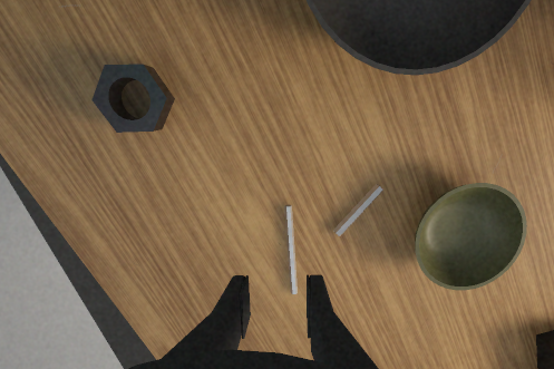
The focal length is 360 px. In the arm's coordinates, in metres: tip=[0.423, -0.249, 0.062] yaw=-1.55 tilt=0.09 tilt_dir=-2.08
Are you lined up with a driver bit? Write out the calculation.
Driver bit: at (291, 249)
Going straight down, the gripper lands at: (273, 212)
Gap right in the image ≈ 0.012 m
Gap up in the image ≈ -0.028 m
Image right, in the arm's axes = (cos(yaw), sin(yaw)) = (cos(-1.55), sin(-1.55)) = (0.021, -1.000)
Image up, in the arm's axes = (-sin(yaw), cos(yaw)) = (1.000, 0.021)
Move = gap right × image right + gap up × image up = 0.012 × (0.021, -1.000) + (-0.028) × (1.000, 0.021) = (-0.028, -0.013) m
New position = tip + move = (0.423, -0.249) + (-0.028, -0.013) = (0.395, -0.262) m
Length of the move = √((-0.028)² + (-0.013)²) = 0.031 m
Lined up (within 0.02 m)? 0.031 ≥ 0.02, so no
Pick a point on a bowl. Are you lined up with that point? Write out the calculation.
Bowl: at (470, 235)
Going straight down, the gripper lands at: (273, 212)
Gap right in the image ≈ 0.154 m
Gap up in the image ≈ -0.024 m
Image right, in the arm's axes = (cos(yaw), sin(yaw)) = (cos(-1.55), sin(-1.55)) = (0.021, -1.000)
Image up, in the arm's axes = (-sin(yaw), cos(yaw)) = (1.000, 0.021)
Move = gap right × image right + gap up × image up = 0.154 × (0.021, -1.000) + (-0.024) × (1.000, 0.021) = (-0.021, -0.155) m
New position = tip + move = (0.423, -0.249) + (-0.021, -0.155) = (0.402, -0.404) m
Length of the move = √((-0.021)² + (-0.155)²) = 0.156 m
Lined up (within 0.02 m)? 0.156 ≥ 0.02, so no
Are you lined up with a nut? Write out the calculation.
Nut: at (115, 105)
Going straight down, the gripper lands at: (273, 212)
Gap right in the image ≈ -0.096 m
Gap up in the image ≈ 0.078 m
Image right, in the arm's axes = (cos(yaw), sin(yaw)) = (cos(-1.55), sin(-1.55)) = (0.021, -1.000)
Image up, in the arm's axes = (-sin(yaw), cos(yaw)) = (1.000, 0.021)
Move = gap right × image right + gap up × image up = -0.096 × (0.021, -1.000) + 0.078 × (1.000, 0.021) = (0.076, 0.098) m
New position = tip + move = (0.423, -0.249) + (0.076, 0.098) = (0.499, -0.151) m
Length of the move = √(0.076² + 0.098²) = 0.124 m
Lined up (within 0.02 m)? 0.124 ≥ 0.02, so no
